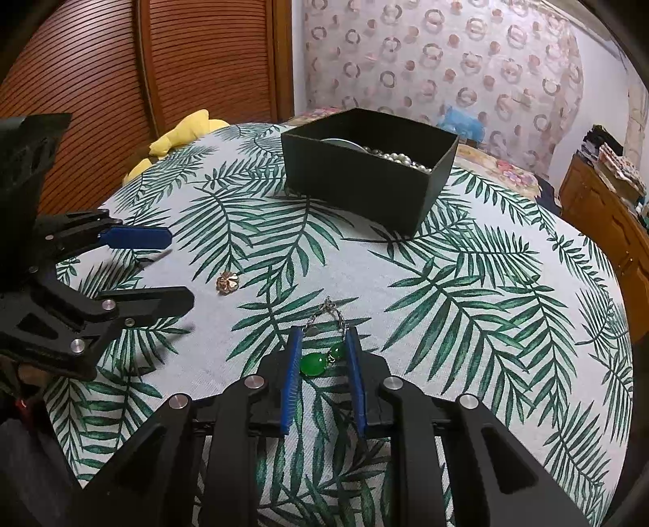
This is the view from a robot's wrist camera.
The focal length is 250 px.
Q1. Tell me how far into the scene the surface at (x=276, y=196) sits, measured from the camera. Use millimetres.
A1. 222 millimetres.

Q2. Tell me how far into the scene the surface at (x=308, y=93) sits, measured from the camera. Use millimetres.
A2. 1888 millimetres.

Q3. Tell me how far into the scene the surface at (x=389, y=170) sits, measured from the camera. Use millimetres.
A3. 153 millimetres.

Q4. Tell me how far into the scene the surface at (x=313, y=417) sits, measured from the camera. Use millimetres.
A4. 106 millimetres.

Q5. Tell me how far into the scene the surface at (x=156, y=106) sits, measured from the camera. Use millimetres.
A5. 606 millimetres.

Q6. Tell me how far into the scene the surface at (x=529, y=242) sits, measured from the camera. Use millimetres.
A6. 182 millimetres.

